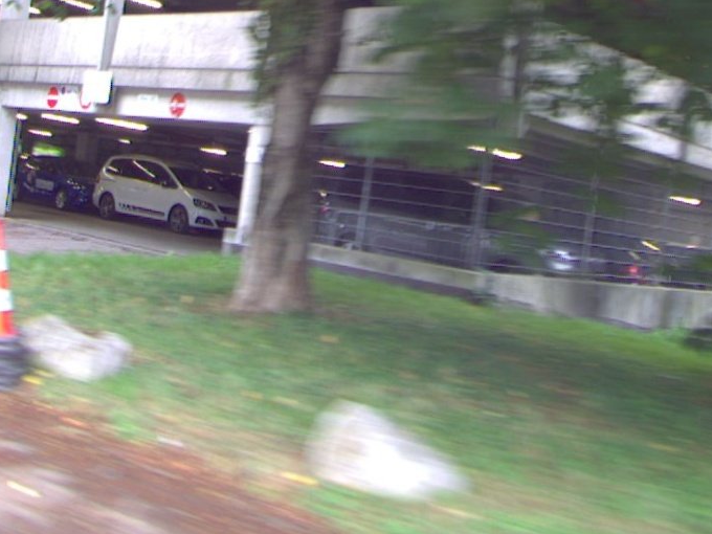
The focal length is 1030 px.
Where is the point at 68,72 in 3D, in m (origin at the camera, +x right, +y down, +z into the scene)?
(-5.19, -3.38, 18.35)

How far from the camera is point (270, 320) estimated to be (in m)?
9.00

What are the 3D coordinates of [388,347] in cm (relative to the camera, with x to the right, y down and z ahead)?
(27, 65, 882)

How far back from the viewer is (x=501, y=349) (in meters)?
9.23

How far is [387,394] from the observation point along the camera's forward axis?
7431 millimetres

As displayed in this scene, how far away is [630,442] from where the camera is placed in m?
7.01

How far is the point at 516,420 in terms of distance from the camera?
22.8 ft

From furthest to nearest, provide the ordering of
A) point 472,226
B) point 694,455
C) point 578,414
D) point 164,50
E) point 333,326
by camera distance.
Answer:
1. point 164,50
2. point 472,226
3. point 333,326
4. point 578,414
5. point 694,455

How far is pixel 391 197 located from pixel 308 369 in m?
5.85

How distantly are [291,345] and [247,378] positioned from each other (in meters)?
1.08

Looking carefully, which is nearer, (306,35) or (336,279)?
(306,35)

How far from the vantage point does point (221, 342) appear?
8344 millimetres

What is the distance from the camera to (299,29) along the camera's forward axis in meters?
9.13

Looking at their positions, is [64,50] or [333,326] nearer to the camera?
[333,326]

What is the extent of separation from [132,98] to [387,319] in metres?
9.20

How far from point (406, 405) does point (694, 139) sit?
2.63m

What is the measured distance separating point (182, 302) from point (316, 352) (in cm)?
179

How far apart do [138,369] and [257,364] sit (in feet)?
3.28

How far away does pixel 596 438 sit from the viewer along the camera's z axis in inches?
270

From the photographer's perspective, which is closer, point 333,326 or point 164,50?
point 333,326

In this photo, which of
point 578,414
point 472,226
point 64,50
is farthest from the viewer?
point 64,50

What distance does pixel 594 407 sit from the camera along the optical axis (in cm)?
775

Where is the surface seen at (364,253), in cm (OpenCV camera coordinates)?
(12, -17, 1362)
